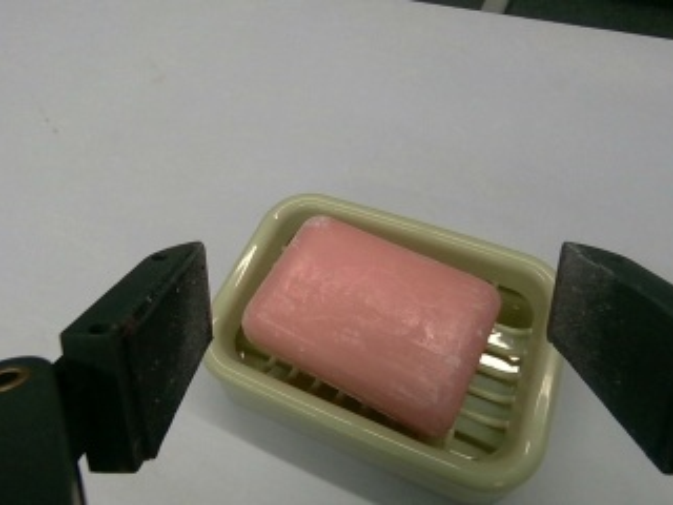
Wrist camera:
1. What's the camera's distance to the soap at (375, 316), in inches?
Approx. 5.8 inches.
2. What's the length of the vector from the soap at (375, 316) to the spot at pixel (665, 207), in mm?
Approx. 158 millimeters.
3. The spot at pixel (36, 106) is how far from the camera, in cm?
Approx. 29.1 centimeters.
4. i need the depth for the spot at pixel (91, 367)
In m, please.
Approx. 0.066 meters.
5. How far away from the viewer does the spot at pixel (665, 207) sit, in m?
Approx. 0.209 meters.
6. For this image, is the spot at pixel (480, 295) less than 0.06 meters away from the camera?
Nope.
